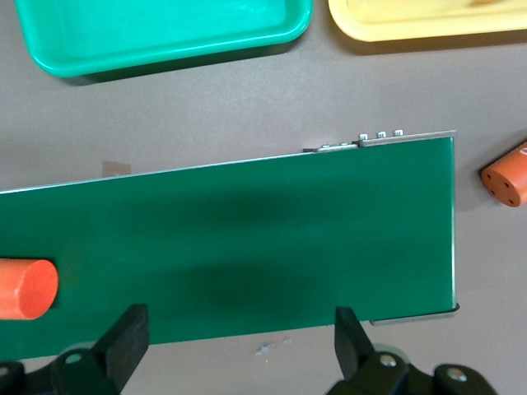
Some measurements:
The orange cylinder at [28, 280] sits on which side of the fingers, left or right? Left
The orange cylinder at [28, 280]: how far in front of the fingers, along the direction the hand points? Approximately 0.078 m
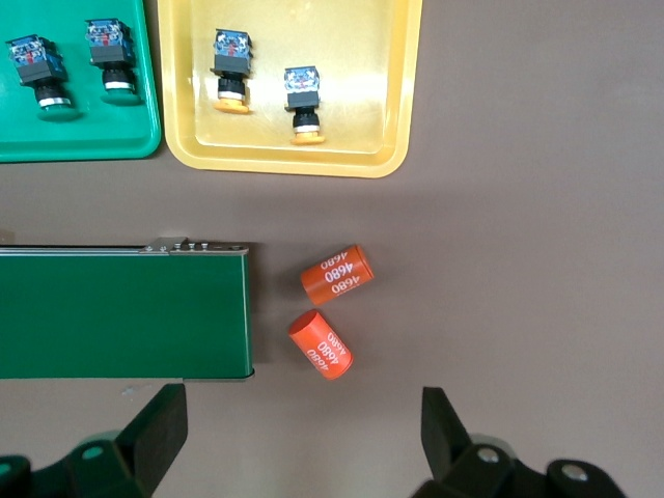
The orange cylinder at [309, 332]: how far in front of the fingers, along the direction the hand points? Approximately 0.320 m
